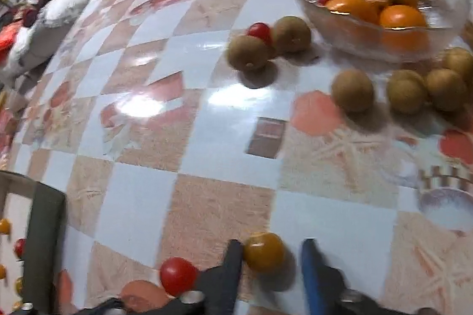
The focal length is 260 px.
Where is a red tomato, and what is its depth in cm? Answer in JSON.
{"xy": [178, 275], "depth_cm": 12.3}
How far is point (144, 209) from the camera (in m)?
0.159
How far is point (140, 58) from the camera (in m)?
0.210
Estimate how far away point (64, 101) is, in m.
0.235
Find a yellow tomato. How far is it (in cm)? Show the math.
Location: (263, 251)
Opposite edges: (265, 231), (265, 273)
Size in the image = 273 - 231 = 42 px
Physical size ≈ 2.0 cm
Depth = focal length * physical size / size in the image = 260 * 2.0 / 42 = 12.4 cm
